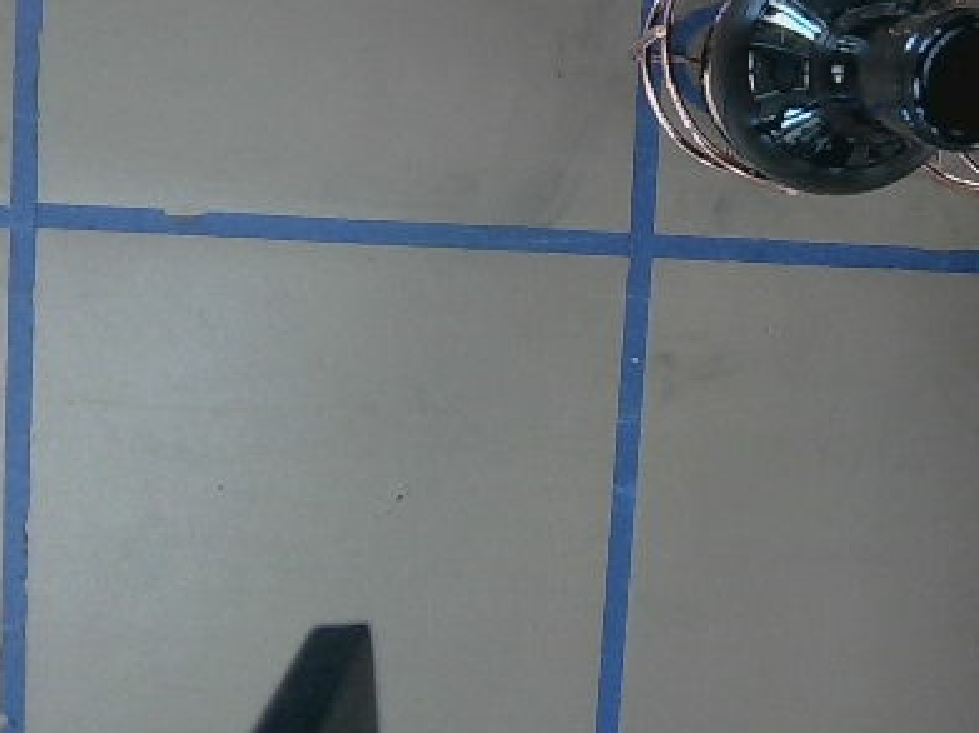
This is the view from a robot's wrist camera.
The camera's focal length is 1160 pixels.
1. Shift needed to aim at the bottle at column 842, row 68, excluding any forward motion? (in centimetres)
right 3.8; up 8.3
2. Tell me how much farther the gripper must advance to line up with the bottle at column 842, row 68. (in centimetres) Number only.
13.1
